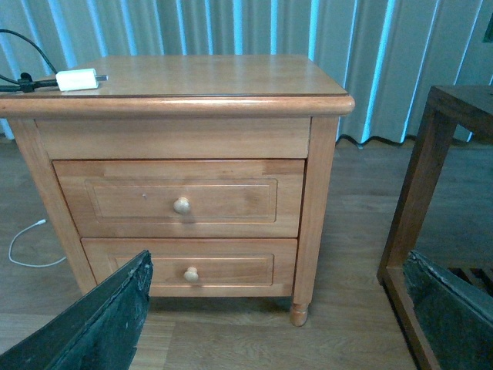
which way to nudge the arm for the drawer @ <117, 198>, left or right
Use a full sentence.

From the hand's current position, the drawer @ <117, 198> is to the left.

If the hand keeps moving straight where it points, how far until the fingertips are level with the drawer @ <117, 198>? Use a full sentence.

In the gripper's forward direction, the gap from the tips to the drawer @ <117, 198> measures 0.331 m.

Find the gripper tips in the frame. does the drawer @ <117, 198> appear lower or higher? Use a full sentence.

In the frame, the drawer @ <117, 198> appears higher than the gripper tips.

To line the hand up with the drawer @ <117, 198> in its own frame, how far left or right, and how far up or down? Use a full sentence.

The sideways and vertical offset from the gripper's axis to the drawer @ <117, 198> is 0.212 m left and 0.184 m down.

